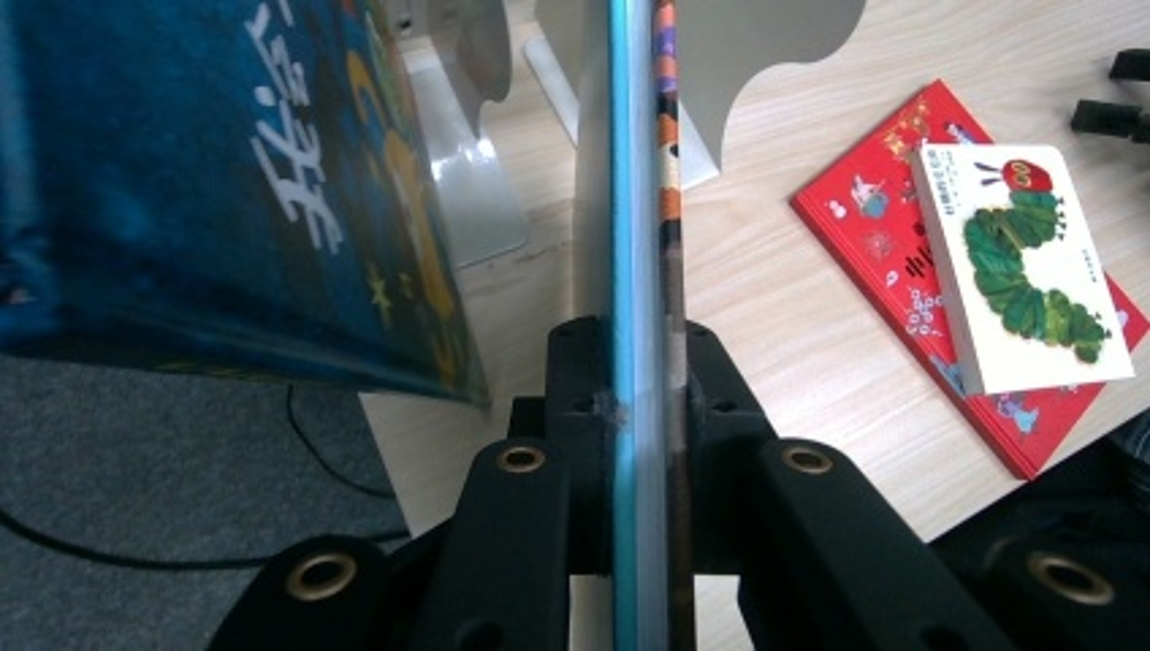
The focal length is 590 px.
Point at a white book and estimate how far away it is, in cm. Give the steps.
Pixel: (1032, 318)
Endpoints: (991, 145), (1050, 387)
Span in pixels = sqrt((1050 - 991)^2 + (387 - 145)^2) = 249 px
Real span ≈ 17.9 cm
Depth = focal length * real span / span in pixels = 590 * 17.9 / 249 = 42.4 cm
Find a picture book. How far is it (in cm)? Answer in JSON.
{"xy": [855, 207], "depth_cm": 40.6}
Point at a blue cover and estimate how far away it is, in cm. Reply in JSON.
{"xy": [221, 242], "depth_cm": 8.5}
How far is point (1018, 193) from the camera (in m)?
0.42
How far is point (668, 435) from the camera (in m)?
0.08
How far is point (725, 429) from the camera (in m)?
0.08
